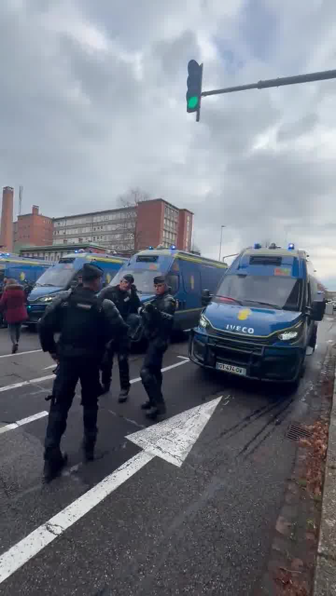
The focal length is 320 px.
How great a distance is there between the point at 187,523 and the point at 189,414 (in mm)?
2067

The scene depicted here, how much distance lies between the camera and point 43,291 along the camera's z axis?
10750 millimetres

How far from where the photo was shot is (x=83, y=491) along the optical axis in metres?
2.82

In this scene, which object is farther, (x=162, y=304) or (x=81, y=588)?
(x=162, y=304)

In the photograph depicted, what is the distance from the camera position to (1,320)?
40.0 ft

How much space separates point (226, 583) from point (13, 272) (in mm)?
16186

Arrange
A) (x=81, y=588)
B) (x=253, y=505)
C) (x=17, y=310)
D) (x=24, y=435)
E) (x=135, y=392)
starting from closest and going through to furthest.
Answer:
(x=81, y=588)
(x=253, y=505)
(x=24, y=435)
(x=135, y=392)
(x=17, y=310)

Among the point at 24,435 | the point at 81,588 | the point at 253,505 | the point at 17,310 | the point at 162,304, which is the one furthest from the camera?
the point at 17,310

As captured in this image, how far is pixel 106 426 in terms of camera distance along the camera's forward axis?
4086 mm

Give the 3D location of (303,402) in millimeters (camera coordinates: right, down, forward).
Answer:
(2349, 1807, 5496)

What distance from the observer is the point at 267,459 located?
11.7 feet

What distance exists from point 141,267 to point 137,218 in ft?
133

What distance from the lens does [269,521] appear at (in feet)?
8.61

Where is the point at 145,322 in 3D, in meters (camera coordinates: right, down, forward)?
(-0.32, 0.36, 4.62)

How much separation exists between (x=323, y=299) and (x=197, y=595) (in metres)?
5.92

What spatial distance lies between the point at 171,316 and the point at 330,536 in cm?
283

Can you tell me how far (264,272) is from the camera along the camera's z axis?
6.66 meters

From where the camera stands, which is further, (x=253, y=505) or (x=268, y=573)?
(x=253, y=505)

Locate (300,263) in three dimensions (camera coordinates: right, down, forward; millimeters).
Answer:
(2804, -724, 6699)

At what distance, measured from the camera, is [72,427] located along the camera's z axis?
13.1ft

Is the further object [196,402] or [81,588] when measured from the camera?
[196,402]

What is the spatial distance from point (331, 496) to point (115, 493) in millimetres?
1885

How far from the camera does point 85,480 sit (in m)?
2.97
